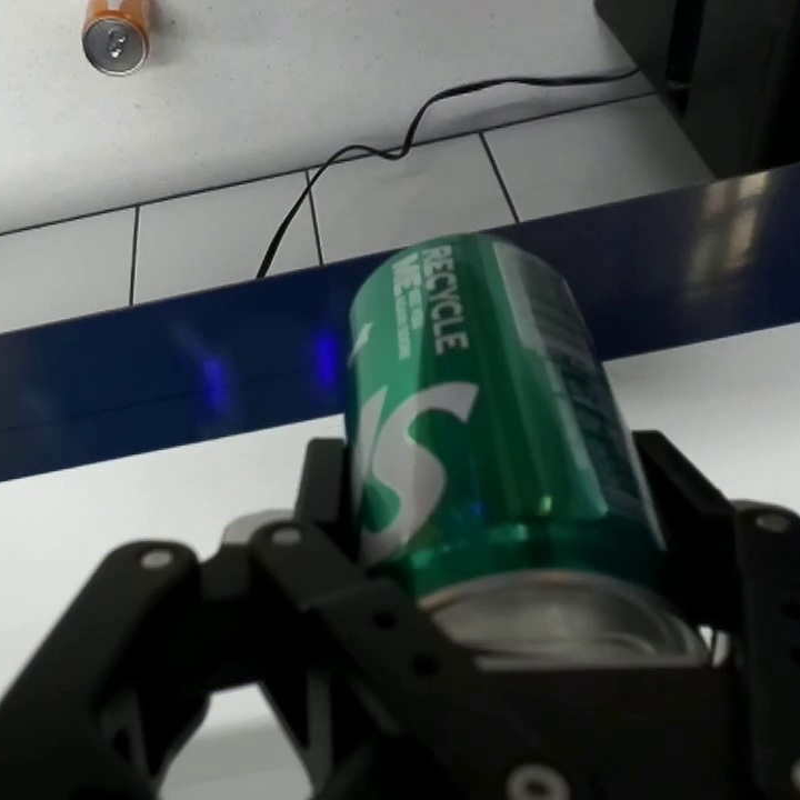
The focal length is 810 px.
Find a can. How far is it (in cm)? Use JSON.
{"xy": [508, 526], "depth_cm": 11.8}
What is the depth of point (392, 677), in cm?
8.7
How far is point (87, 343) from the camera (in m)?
0.300
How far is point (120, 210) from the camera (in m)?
0.954
